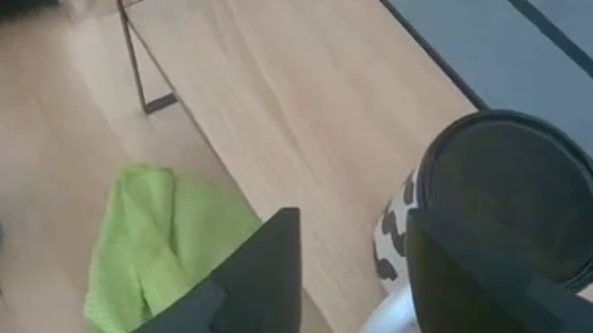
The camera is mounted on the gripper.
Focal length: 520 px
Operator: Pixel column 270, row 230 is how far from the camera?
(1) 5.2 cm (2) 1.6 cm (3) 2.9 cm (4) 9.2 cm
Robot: 4
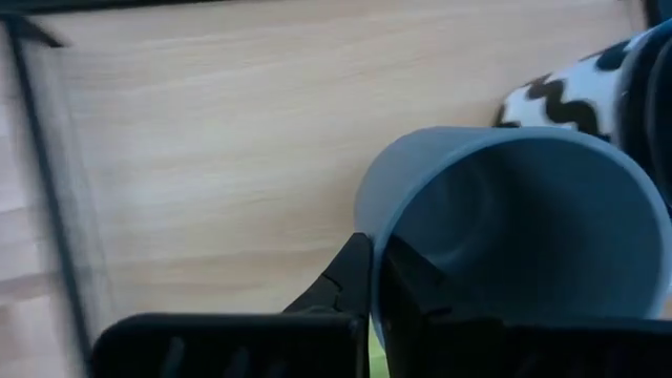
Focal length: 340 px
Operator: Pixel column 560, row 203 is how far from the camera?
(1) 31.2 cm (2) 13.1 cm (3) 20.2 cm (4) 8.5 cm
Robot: 2
